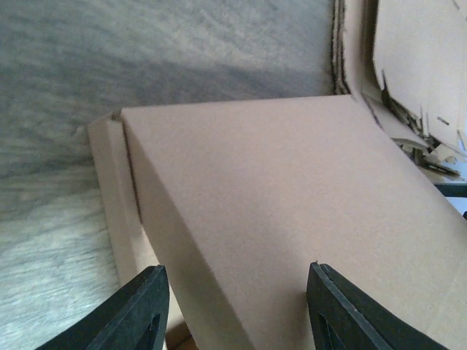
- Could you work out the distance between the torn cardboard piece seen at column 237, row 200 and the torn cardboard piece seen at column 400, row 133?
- 12.0 inches.
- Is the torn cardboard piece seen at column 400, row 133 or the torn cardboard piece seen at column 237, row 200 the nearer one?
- The torn cardboard piece seen at column 237, row 200.
